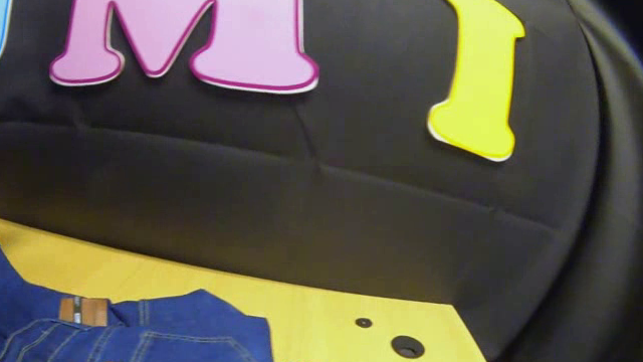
<question>How far away from the viewer does the black cloth wall at <261, 191> sit? Measure in millimetres. Don't use digits.</question>
<answer>Four hundred thirty-six millimetres</answer>
<question>How far away from the viewer does the surface at <207, 326> sit? Measure in millimetres. Don't use digits.</question>
<answer>Two hundred ninety-three millimetres</answer>
<question>How far away from the viewer does the surface at <283, 162> sit? Measure in millimetres. Don't use digits.</question>
<answer>Four hundred twenty millimetres</answer>
